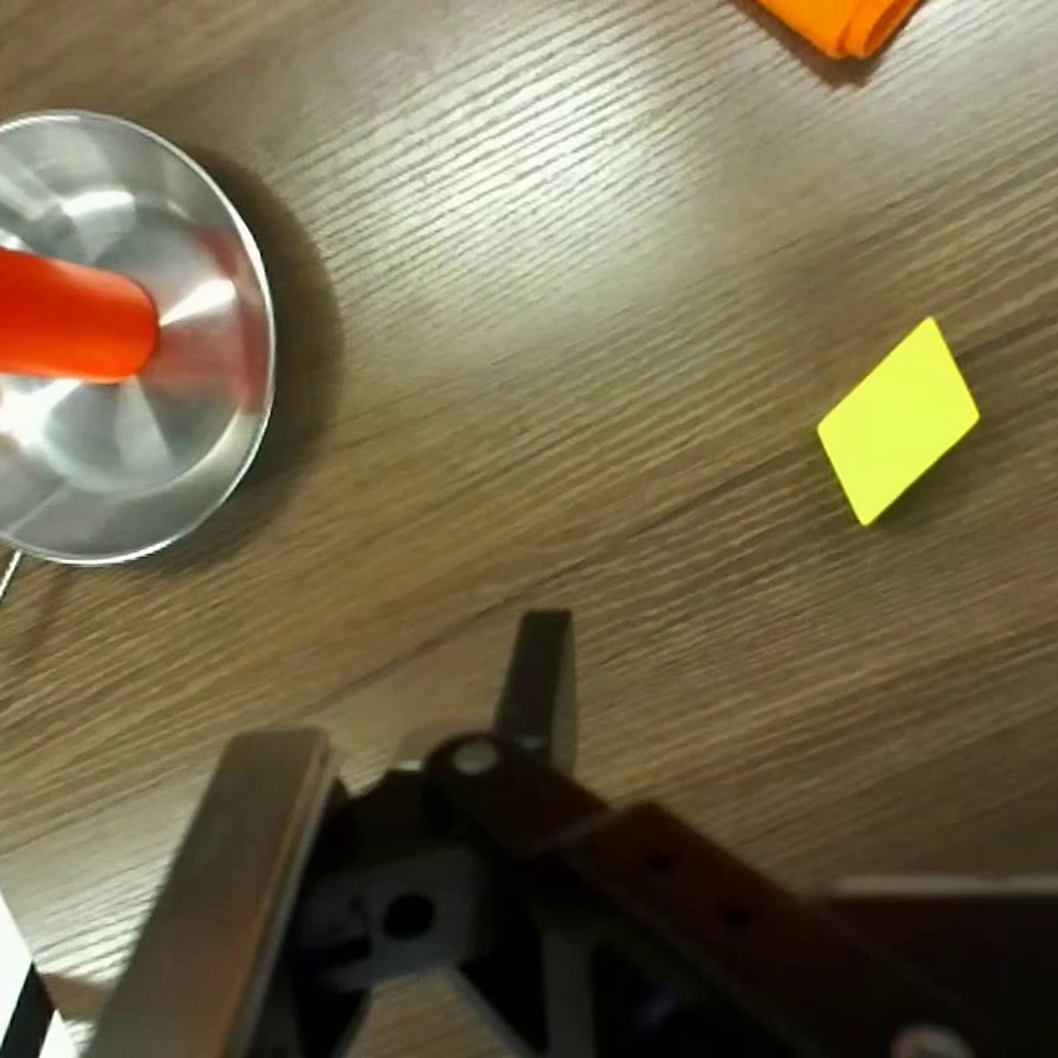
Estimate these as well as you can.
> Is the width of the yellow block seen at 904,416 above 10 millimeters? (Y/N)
Y.
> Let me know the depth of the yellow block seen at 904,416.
298 millimeters.
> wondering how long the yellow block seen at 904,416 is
44 millimeters.
